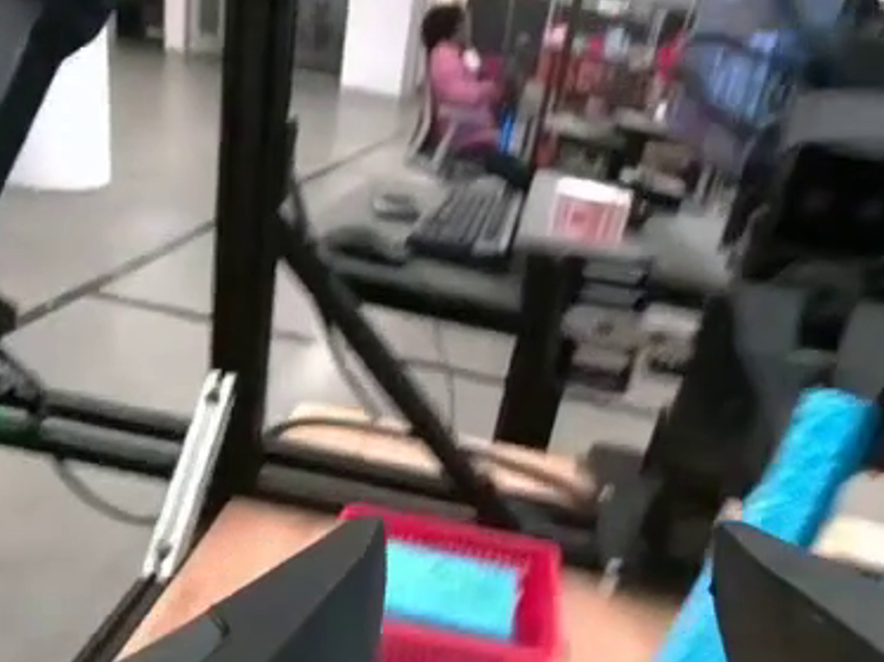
axial distance tip to the red basket seen at [433, 660] = 0.284 m
TCP correction for the red basket seen at [433, 660] = Left by 0.038 m; down by 0.240 m
